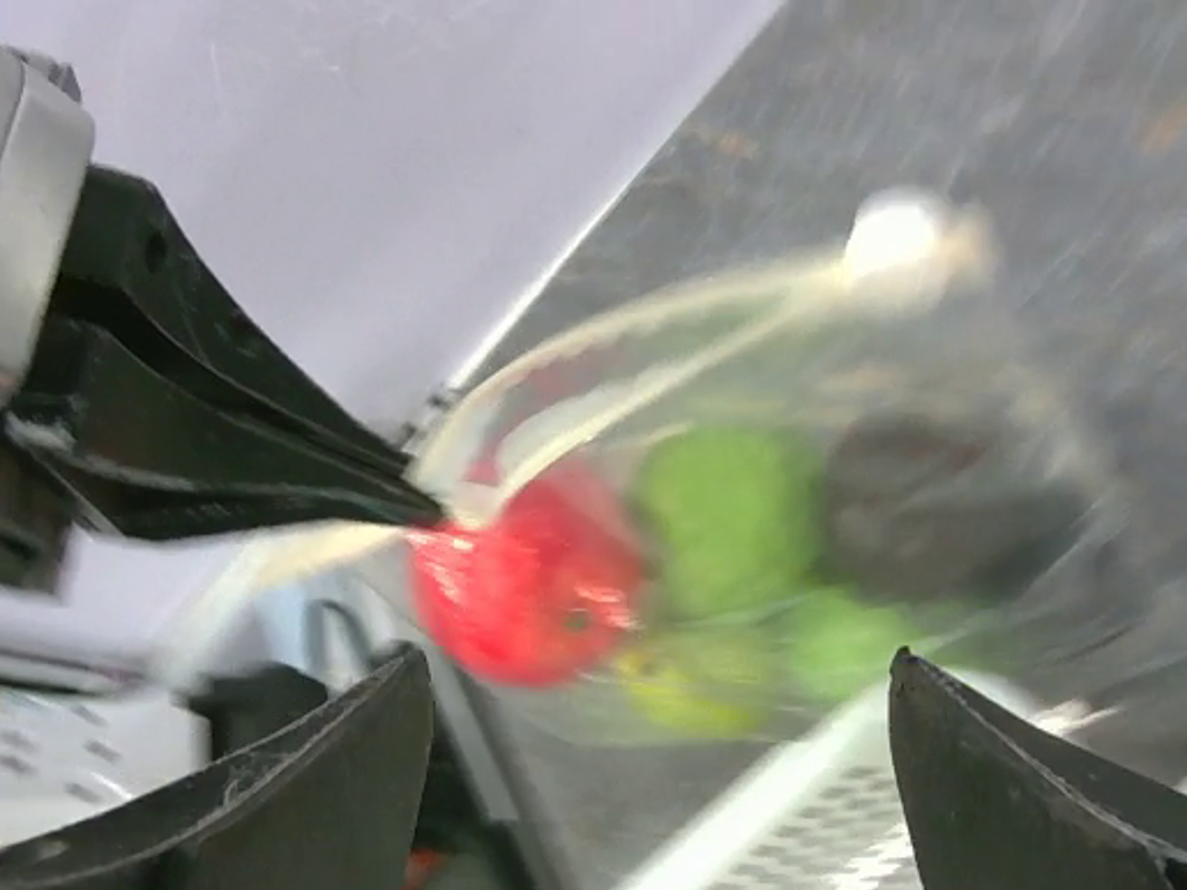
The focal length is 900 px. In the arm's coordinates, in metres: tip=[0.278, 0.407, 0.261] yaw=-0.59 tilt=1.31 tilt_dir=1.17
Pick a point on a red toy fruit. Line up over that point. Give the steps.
Red toy fruit: at (524, 598)
Where the gripper would land: (1047, 812)
Gap right in the picture: about -0.107 m
Gap up in the picture: about 0.058 m
Picture right, in the arm's axes = (cos(yaw), sin(yaw)) = (cos(-0.59), sin(-0.59)) = (0.831, -0.556)
Picture up, in the arm's axes = (-sin(yaw), cos(yaw)) = (0.556, 0.831)
Move = gap right * picture right + gap up * picture up = -0.107 * (0.831, -0.556) + 0.058 * (0.556, 0.831) = (-0.057, 0.108) m
Goal = tip + move = (0.278, 0.407) + (-0.057, 0.108) = (0.221, 0.515) m
Distance to move = sqrt((-0.057)^2 + 0.108^2) = 0.122 m
Lined up before moving (within 0.02 m)? 0.122 >= 0.02, so no
